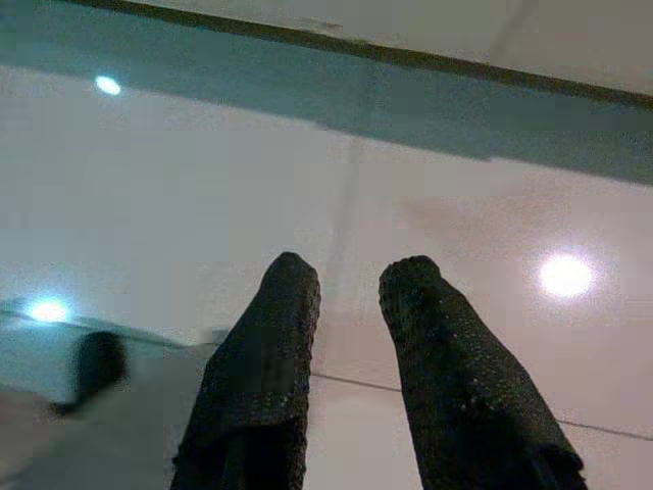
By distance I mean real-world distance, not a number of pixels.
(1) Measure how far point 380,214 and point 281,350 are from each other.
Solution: The segment joining point 380,214 and point 281,350 has a length of 59.3 cm.
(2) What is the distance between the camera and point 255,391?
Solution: From the viewpoint of this photo, point 255,391 is 5.9 cm away.
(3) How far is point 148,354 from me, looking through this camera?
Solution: The z-distance from the camera to point 148,354 is 60.8 cm.
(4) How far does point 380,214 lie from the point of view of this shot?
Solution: The distance between the lens and point 380,214 is 64.8 cm.
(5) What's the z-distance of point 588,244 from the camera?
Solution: Point 588,244 sits 65.0 cm from the camera.
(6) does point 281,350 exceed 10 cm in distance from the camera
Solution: no
